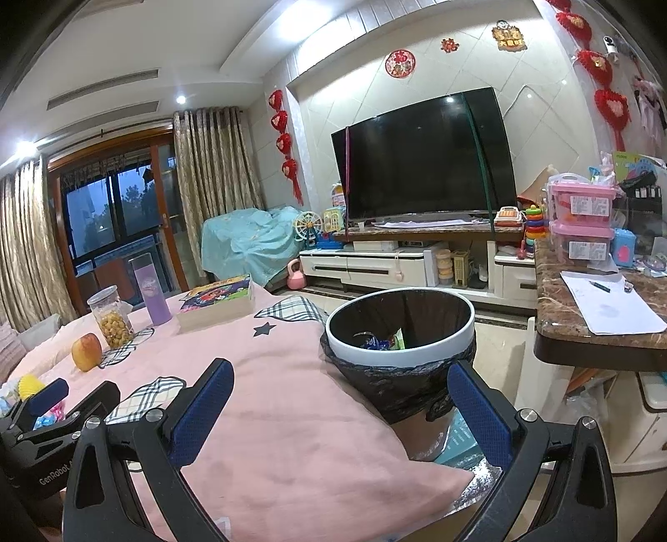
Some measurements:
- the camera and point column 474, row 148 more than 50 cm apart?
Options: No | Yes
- Yes
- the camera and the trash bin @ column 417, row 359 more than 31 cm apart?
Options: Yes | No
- No
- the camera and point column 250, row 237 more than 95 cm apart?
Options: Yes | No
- Yes
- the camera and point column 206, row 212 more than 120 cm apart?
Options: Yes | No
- Yes
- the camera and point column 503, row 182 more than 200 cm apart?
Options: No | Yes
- No
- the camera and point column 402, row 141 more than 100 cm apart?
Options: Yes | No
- Yes
